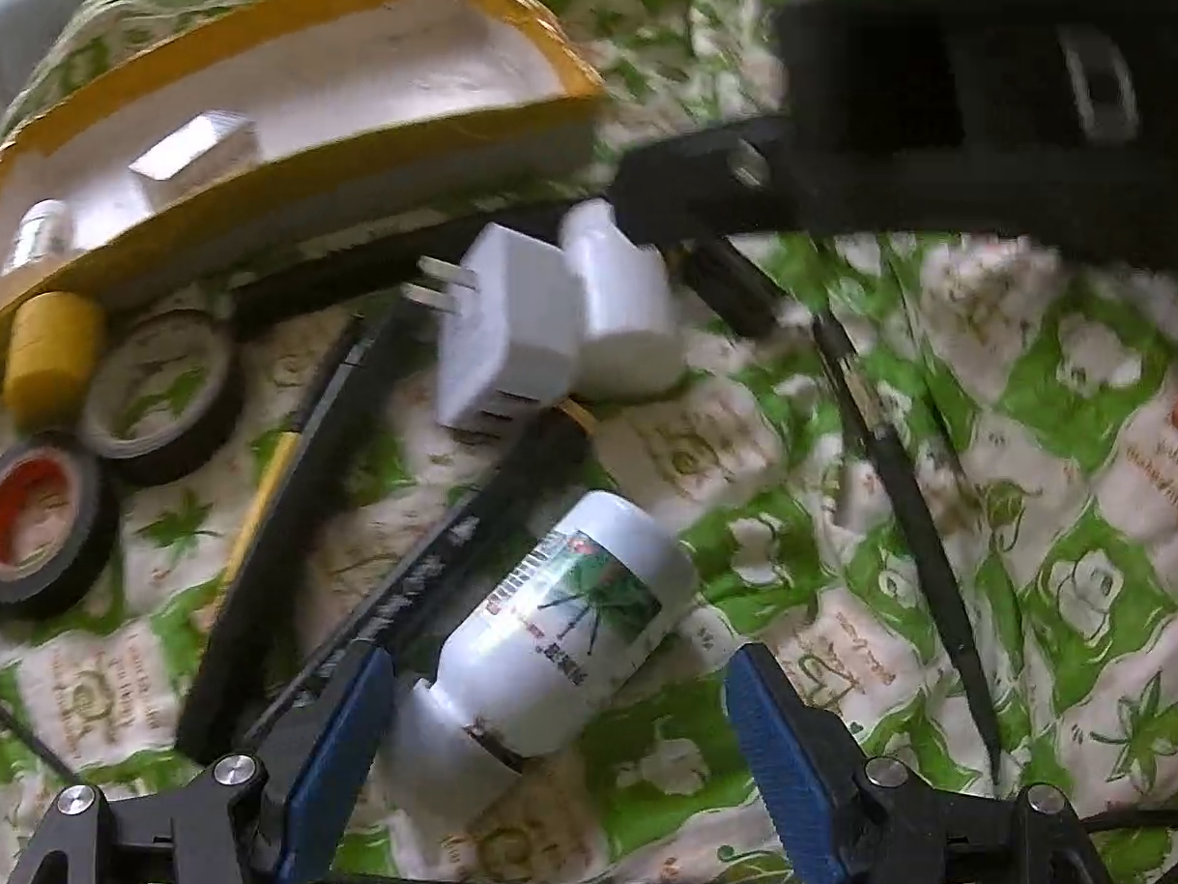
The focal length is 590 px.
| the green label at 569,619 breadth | 2.8 centimetres |
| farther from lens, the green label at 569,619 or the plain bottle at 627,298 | The plain bottle |
